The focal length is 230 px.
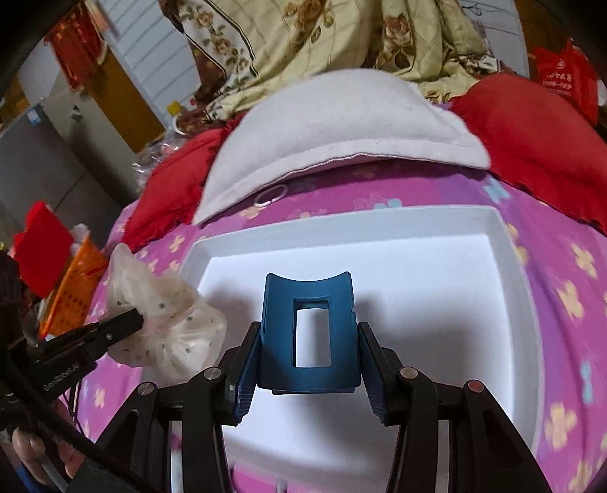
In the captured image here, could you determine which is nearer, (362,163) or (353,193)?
(353,193)

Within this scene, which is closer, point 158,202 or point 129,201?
point 158,202

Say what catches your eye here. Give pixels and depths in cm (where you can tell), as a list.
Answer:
- orange basket [72,284]
- white pillow [342,125]: 22.8 cm
- scrunchie [167,315]: 15.2 cm
- small pale ring [270,195]

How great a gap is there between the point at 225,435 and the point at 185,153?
1.593ft

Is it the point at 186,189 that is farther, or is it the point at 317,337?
the point at 186,189

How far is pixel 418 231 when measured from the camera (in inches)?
7.55

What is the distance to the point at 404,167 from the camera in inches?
10.19

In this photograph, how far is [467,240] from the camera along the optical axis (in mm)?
174

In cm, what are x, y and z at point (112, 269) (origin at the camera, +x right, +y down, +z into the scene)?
(-15.3, 0.0, 13.8)

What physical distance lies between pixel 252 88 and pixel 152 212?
51.3 cm

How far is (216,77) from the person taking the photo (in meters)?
0.598

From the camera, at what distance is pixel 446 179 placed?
0.728ft

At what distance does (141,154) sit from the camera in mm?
649

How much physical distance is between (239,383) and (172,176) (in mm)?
457

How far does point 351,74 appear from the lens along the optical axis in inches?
10.43

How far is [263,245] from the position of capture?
0.842 feet

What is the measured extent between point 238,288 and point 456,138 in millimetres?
301

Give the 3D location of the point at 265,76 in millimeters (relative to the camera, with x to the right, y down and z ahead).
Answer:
(-133, -639, 568)
